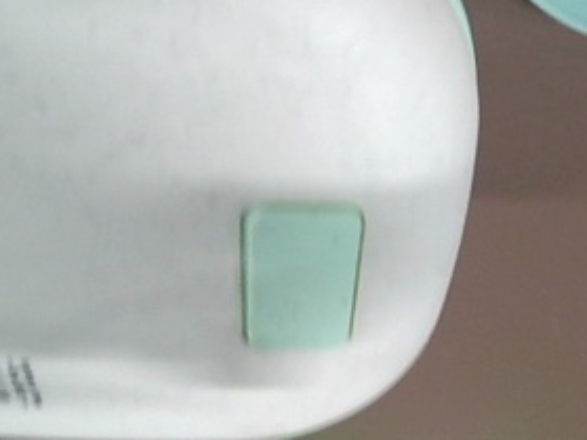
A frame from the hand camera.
Along the camera's viewing axis, the surface at (373, 257) is 182 millimetres out.
Of the surface at (562, 7) and the pale green button at pixel (304, 276), the shallower in depth is the pale green button at pixel (304, 276).
A string stretched from the pale green button at pixel (304, 276) to the surface at (428, 215) would measure 31 millimetres.
Along the camera's viewing axis, the cooker at pixel (64, 114) is 158 millimetres out.
Going straight from the cooker at pixel (64, 114) to the surface at (373, 257) covers 71 millimetres.
